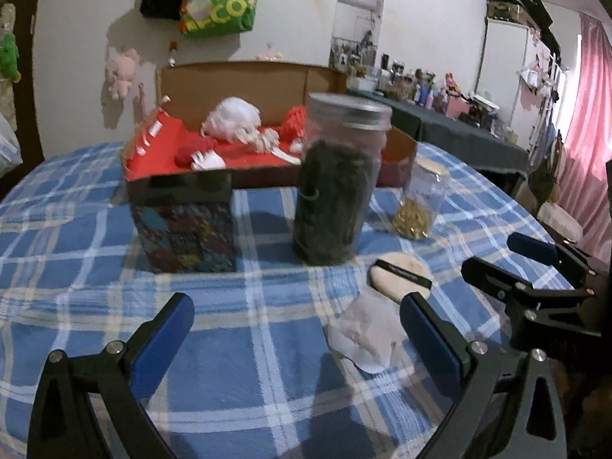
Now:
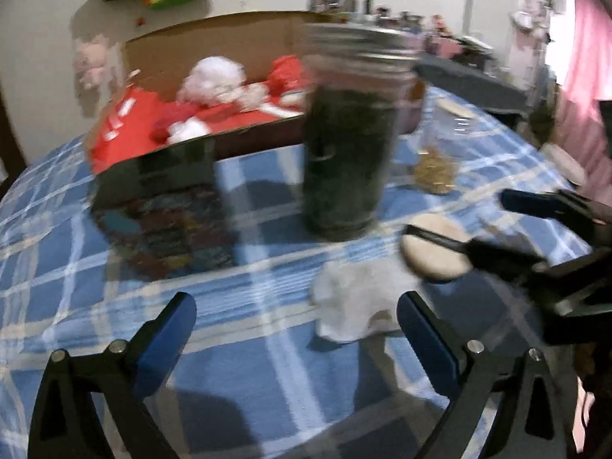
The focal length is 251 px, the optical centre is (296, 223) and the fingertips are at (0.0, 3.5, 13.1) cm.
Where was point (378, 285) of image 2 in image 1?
[346, 302]
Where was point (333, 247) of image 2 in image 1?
[314, 269]
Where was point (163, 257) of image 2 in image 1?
[179, 254]
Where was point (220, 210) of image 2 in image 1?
[231, 226]
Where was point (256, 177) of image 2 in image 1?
[259, 209]
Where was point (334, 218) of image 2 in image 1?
[317, 246]
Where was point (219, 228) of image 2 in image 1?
[227, 240]
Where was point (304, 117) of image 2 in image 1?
[302, 167]
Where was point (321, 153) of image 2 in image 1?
[311, 193]
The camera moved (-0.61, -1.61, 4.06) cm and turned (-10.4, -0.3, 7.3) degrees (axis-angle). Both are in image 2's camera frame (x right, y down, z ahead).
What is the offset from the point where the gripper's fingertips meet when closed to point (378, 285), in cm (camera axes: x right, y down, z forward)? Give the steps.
Same point in image 1: (346, 302)
Lens distortion: small
With the camera's turn undone = (346, 302) rotated by (10.4, 0.3, -7.3) degrees = (352, 248)
Disparity in y = 248 - 285 = -37 px
Pixels from centre = 248 - 223 = 25 px
Depth = (focal length * move down - pixels from centre * move ahead) / disparity = (251 * (-1.61) - 25 * 4.06) / (-37) = (-404.11 - 101.5) / (-37) = -505.61 / (-37) = 13.7 cm
Right of the camera: about 4.7 cm
Down from the camera: about 3.6 cm
From the fingertips = (right, down, depth) - fingertips = (4.7, 3.6, 13.7) - (0.0, 3.5, 13.1) = (4.7, 0.1, 0.6) cm
If I closed now, would that point be between the fingertips? maybe
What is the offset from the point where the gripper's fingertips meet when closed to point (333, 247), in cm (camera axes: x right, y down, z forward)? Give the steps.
Same point in image 1: (314, 269)
Lens distortion: small
With the camera's turn undone = (314, 269) rotated by (10.4, 0.3, -7.3) degrees = (318, 220)
Disparity in y = 220 - 247 = -27 px
Pixels from centre = 220 - 223 = -3 px
Depth = (focal length * move down - pixels from centre * move ahead) / disparity = (251 * (-1.61) - (-3) * 4.06) / (-27) = (-404.11 - (-12.18)) / (-27) = -391.93 / (-27) = 14.5 cm
Right of the camera = (x - centre x) * depth / focal length = (333 - 296) * 14.5 / 251 = 2.1 cm
Down from the camera = (y - centre y) * depth / focal length = (247 - 223) * 14.5 / 251 = 1.4 cm
From the fingertips = (right, down, depth) - fingertips = (2.1, 1.4, 14.5) - (0.0, 3.5, 13.1) = (2.1, -2.1, 1.4) cm
If I closed now, would that point be between the fingertips? no
